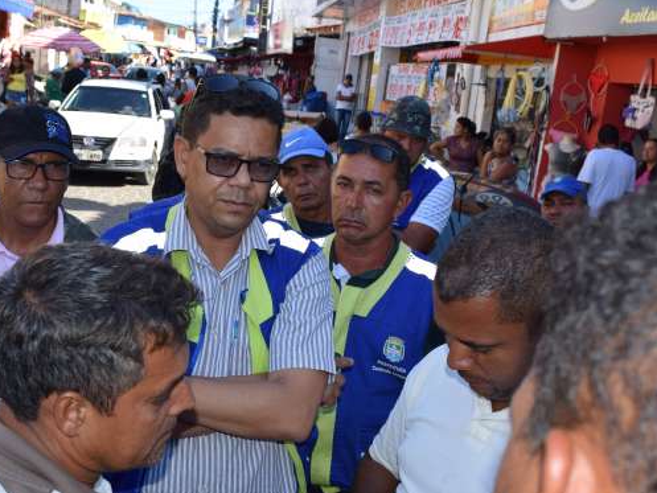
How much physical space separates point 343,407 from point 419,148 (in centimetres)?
280

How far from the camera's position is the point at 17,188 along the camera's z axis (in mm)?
2988

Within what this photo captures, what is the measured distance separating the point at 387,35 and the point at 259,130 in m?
19.8

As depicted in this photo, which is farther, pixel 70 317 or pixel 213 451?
pixel 213 451

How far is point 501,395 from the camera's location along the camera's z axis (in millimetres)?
2023

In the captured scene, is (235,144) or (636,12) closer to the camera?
(235,144)

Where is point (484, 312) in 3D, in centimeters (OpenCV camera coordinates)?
(39, 17, 203)

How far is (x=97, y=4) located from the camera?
73902 millimetres

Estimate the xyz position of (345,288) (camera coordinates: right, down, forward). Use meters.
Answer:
(0.07, 0.17, 3.12)

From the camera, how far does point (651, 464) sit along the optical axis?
732mm

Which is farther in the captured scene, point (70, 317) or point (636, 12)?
point (636, 12)

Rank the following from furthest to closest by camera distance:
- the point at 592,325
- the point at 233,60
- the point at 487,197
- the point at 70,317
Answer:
the point at 233,60 > the point at 487,197 > the point at 70,317 > the point at 592,325

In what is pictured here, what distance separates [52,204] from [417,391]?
5.49 feet

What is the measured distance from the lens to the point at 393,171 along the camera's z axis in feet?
11.8

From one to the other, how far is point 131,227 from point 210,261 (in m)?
0.27

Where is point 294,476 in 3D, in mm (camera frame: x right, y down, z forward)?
(-112, 748, 2556)

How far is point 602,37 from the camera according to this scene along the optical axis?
9765 millimetres

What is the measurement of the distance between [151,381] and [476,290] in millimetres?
864

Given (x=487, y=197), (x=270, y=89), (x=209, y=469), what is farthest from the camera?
(x=487, y=197)

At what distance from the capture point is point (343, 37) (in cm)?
3024

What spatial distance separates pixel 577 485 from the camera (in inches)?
31.5

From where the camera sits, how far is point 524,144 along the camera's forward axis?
12.9 m

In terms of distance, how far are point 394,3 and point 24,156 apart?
19.6 metres
